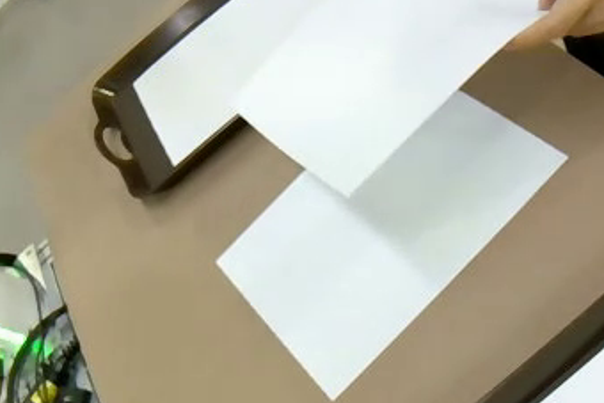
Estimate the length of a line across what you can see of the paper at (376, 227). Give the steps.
True size ≈ 29.4 cm
Edges: (273, 330), (493, 111)
Size in pixels = √((493 − 273)² + (330 − 111)²) = 310 px
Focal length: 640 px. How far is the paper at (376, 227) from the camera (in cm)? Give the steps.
Distance from the camera = focal length × true size / size in pixels = 640 × 29.4 / 310 = 60.7 cm
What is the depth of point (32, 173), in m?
0.876
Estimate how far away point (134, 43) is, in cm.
86.9
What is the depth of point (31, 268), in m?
0.965
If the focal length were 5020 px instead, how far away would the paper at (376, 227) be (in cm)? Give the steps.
Distance from the camera = focal length × true size / size in pixels = 5020 × 29.4 / 310 = 476.1 cm
